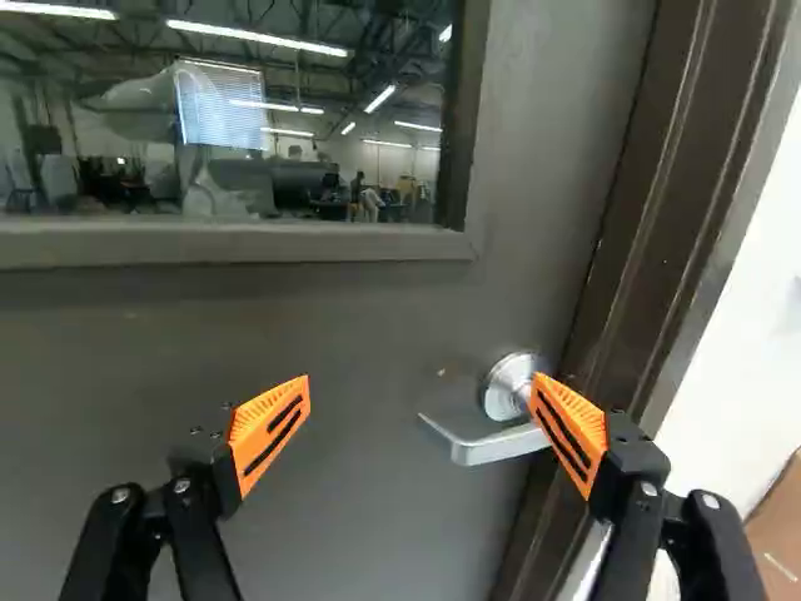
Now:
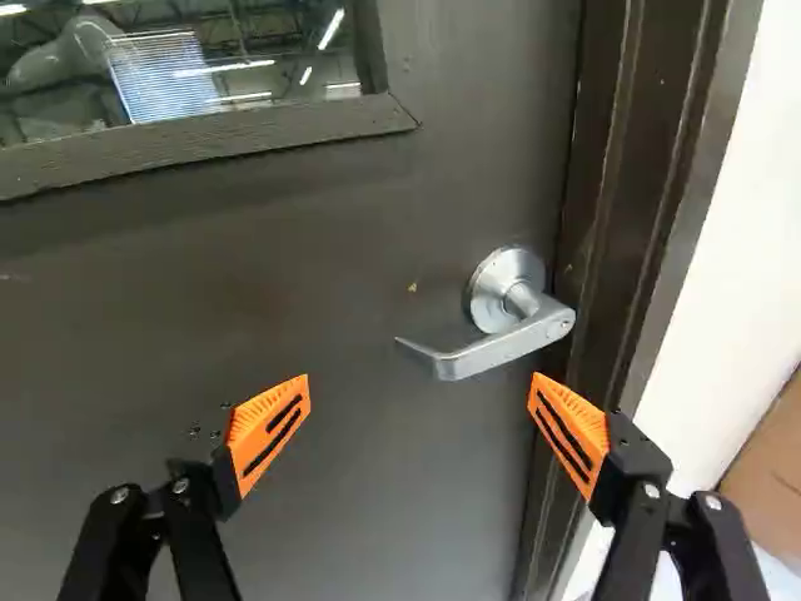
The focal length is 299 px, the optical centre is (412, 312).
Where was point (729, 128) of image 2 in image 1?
[711, 308]
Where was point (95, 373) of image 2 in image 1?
[166, 398]
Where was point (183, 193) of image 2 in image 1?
[293, 275]
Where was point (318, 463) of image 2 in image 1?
[313, 516]
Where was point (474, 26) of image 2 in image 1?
[530, 197]
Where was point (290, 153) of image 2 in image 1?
[379, 260]
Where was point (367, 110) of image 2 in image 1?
[443, 243]
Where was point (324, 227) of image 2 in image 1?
[386, 315]
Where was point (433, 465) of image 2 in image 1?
[414, 539]
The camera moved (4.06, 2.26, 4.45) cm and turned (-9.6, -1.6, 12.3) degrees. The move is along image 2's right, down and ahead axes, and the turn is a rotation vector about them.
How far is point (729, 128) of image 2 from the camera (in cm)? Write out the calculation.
Match in image 1: (711, 308)
Lens distortion: too large to triangulate
Estimated depth ≈ 18.7 cm
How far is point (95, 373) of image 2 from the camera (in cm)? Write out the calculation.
Match in image 1: (166, 398)
Lens distortion: too large to triangulate
Estimated depth ≈ 17.9 cm
